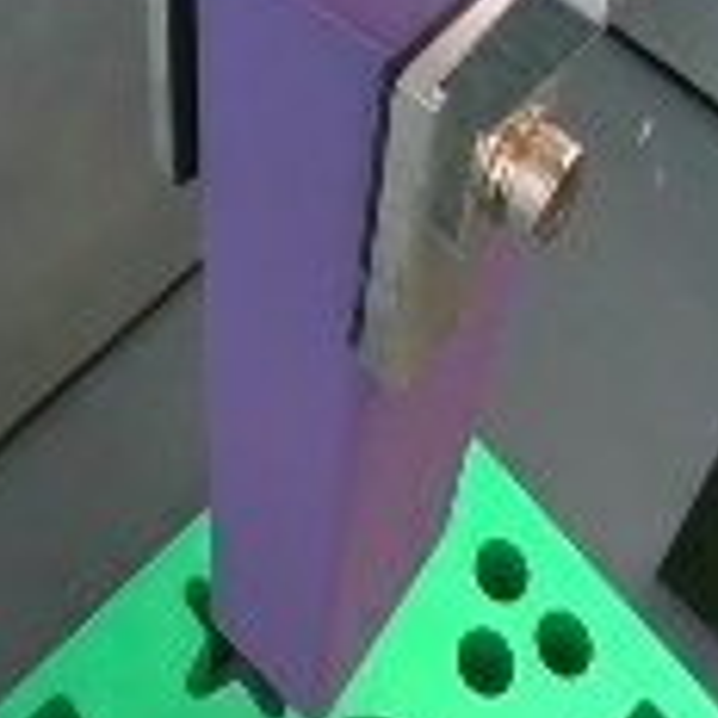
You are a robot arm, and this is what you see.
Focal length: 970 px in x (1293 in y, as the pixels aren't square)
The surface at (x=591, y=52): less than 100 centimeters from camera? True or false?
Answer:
True
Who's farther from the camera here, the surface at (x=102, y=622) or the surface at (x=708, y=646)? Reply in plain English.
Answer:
Probably the surface at (x=708, y=646).
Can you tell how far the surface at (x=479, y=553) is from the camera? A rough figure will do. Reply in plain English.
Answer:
Roughly 40 centimeters from the viewpoint.
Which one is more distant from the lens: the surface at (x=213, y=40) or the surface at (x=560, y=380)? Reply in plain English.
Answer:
Farther: the surface at (x=560, y=380)
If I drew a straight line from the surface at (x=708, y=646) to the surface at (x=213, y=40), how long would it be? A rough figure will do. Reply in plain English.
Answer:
Estimated: 38 centimeters.
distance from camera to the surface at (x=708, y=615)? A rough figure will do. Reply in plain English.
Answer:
45 centimeters from the camera.
